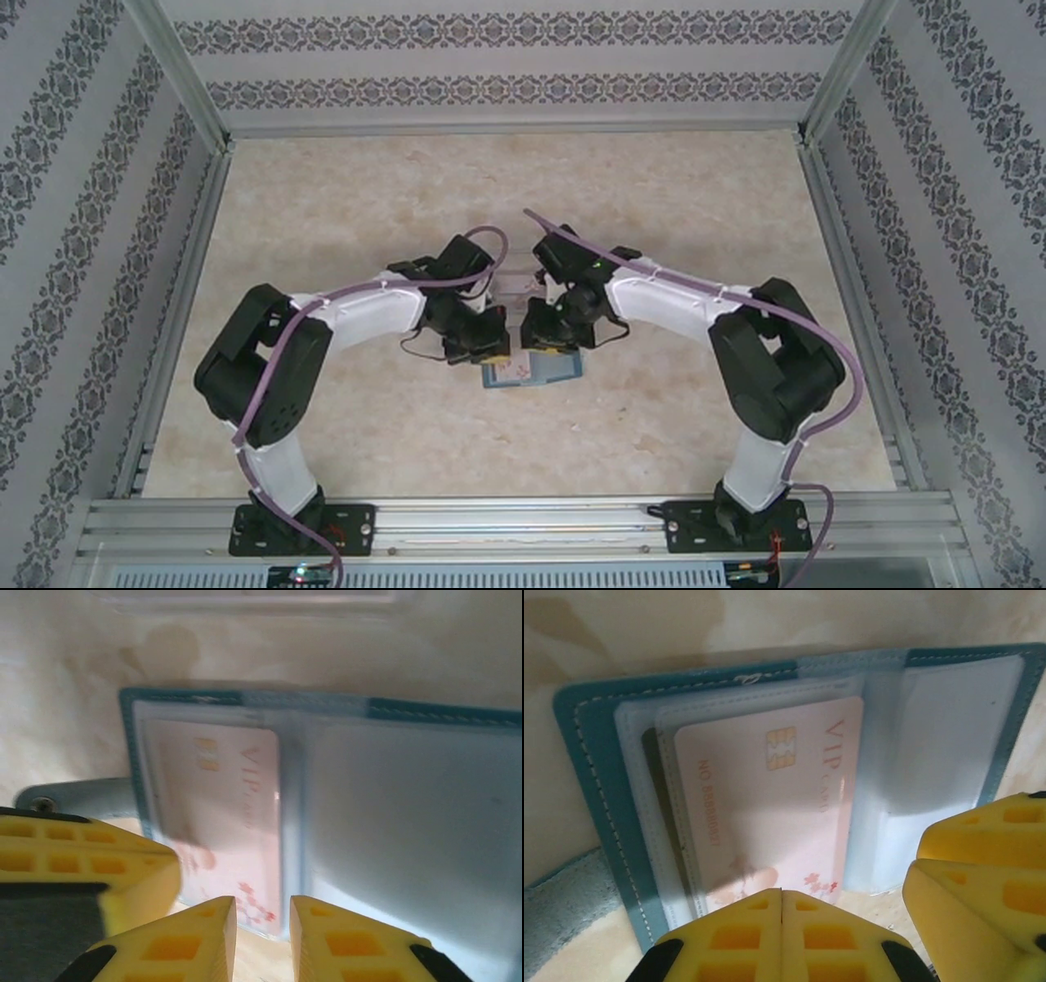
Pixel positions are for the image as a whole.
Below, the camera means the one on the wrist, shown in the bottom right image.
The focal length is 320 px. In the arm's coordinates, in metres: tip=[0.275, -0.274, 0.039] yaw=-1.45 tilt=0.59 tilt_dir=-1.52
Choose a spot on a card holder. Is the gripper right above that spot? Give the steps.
Card holder: pixel (597, 753)
Where the gripper would land: (758, 876)
Gap right in the image: about -0.034 m
Gap up in the image: about 0.048 m
Image right, in the arm's axes = (cos(yaw), sin(yaw)) = (cos(-1.45), sin(-1.45)) = (0.121, -0.993)
Image up, in the arm's axes = (-sin(yaw), cos(yaw)) = (0.993, 0.121)
Move = gap right * image right + gap up * image up = -0.034 * (0.121, -0.993) + 0.048 * (0.993, 0.121) = (0.044, 0.040) m
New position = tip + move = (0.275, -0.274) + (0.044, 0.040) = (0.319, -0.234) m
Length of the move = sqrt(0.044^2 + 0.040^2) = 0.059 m
Lined up (within 0.02 m)? 0.059 >= 0.02, so no
